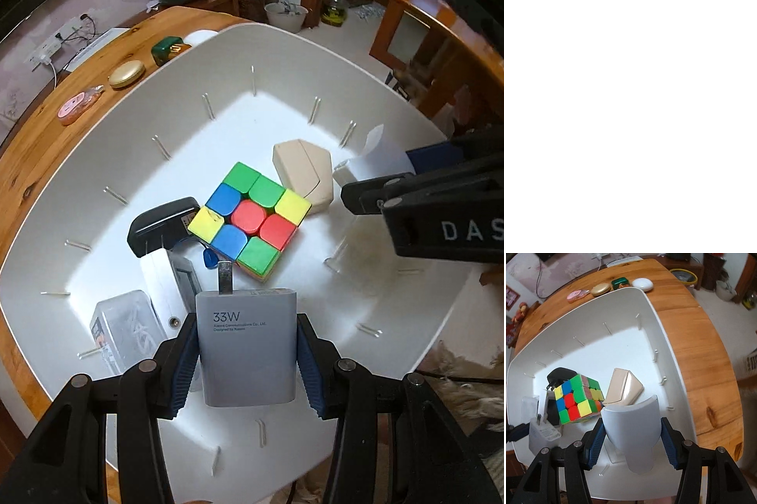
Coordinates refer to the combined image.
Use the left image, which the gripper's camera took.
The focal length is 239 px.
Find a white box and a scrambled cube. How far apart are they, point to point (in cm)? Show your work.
White box: pixel (171, 287), depth ≈ 13.2 cm
Scrambled cube: pixel (250, 216), depth ≈ 13.5 cm
Difference in the image plane ≈ 6.1 cm
Depth difference = 13.5 - 13.2 = 0.3 cm
Distance = √(difference in the image plane² + depth difference²) = √(6.1² + 0.3²) = 6.1 cm
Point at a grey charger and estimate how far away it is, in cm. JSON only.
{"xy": [246, 344], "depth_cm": 9.3}
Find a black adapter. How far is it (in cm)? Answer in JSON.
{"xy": [161, 226], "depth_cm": 15.9}
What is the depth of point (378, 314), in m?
0.161
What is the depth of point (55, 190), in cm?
12.3
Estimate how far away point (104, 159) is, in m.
0.144
